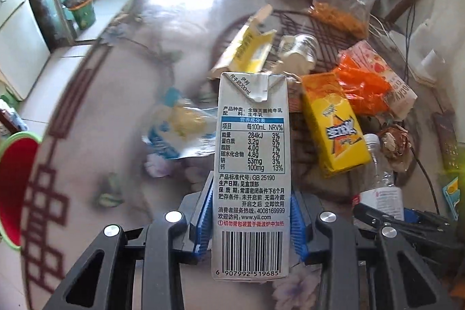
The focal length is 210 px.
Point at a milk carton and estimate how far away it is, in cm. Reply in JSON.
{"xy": [252, 155], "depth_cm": 10.6}
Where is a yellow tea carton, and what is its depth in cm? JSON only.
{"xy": [334, 125], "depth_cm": 23.5}
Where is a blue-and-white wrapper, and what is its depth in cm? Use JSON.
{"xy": [179, 135], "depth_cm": 22.5}
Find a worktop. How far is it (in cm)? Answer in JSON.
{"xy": [121, 108], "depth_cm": 23.6}
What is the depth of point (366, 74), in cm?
27.0
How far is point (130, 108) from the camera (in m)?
0.24
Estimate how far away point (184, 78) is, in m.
0.28
